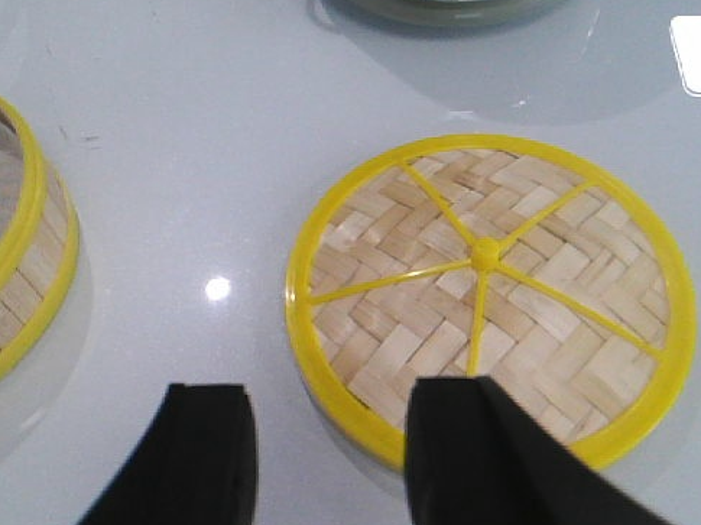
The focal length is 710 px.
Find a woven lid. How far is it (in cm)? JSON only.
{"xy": [464, 255], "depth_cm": 38.3}
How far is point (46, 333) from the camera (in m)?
0.420
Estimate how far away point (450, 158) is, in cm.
44.3
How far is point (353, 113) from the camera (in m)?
0.504
